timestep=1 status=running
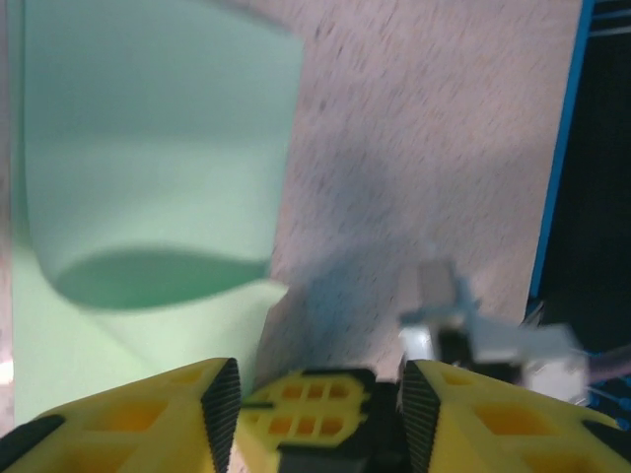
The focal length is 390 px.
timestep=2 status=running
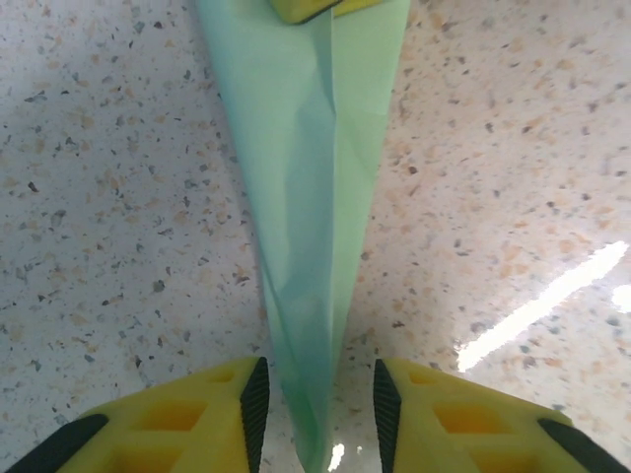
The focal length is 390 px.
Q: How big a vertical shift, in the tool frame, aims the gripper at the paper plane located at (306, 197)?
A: Up by 3.6 cm
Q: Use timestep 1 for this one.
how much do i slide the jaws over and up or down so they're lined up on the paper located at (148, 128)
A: Left by 6.0 cm and up by 4.6 cm
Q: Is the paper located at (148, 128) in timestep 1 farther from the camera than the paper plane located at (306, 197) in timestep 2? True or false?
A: True
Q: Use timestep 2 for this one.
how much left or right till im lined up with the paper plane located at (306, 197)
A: Left by 0.4 cm
